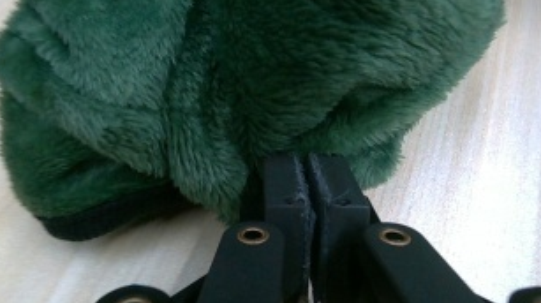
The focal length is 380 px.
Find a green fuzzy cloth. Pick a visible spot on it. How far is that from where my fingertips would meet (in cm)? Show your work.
Where the fingertips would meet: pixel (298, 177), depth ≈ 11.4 cm
Green fuzzy cloth: pixel (194, 57), depth ≈ 8.9 cm
Ahead = object depth - fingertip depth = 8.9 - 11.4 = -2.5 cm
Right of the fingertips ≈ -2.6 cm
Down from the fingertips ≈ -2.9 cm
Distance = √(ahead² + right² + down²) = √((-2.5)² + (-2.6)² + (-2.9)²) = 4.6 cm
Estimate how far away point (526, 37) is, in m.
0.155
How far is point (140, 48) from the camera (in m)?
0.094
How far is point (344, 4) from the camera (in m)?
0.085
